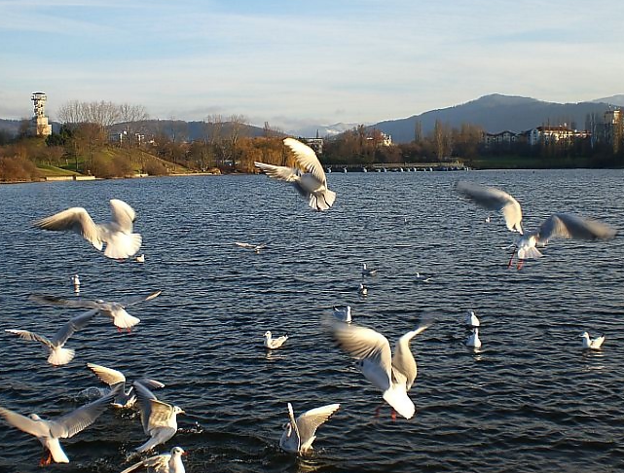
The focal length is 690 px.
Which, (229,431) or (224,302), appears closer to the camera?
(229,431)

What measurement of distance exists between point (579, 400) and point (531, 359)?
7.81 feet

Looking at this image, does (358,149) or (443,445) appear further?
(358,149)

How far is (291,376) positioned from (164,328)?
5.51 meters

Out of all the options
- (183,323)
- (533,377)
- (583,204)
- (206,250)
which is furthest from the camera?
(583,204)

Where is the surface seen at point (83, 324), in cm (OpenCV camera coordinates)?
(-466, 180, 1388)

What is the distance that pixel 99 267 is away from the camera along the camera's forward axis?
1216 inches

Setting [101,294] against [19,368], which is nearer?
[19,368]

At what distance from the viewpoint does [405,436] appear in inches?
538

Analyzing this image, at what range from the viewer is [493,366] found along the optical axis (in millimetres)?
17015

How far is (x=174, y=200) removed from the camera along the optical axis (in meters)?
70.4

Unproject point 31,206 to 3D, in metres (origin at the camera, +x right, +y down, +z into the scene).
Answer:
(-26.16, -2.77, 63.28)

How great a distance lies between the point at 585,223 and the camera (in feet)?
39.5

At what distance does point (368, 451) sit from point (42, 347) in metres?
10.2

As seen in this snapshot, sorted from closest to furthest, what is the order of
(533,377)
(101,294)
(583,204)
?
(533,377)
(101,294)
(583,204)

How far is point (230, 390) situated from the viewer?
15.7 meters

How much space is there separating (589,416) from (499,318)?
6.77 m

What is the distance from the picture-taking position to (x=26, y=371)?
16.8m

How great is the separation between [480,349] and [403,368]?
730 centimetres

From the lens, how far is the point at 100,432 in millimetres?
13591

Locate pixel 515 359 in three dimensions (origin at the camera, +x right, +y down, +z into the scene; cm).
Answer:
(506, 307, 1745)

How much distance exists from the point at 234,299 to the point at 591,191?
185ft

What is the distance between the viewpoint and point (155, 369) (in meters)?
16.9
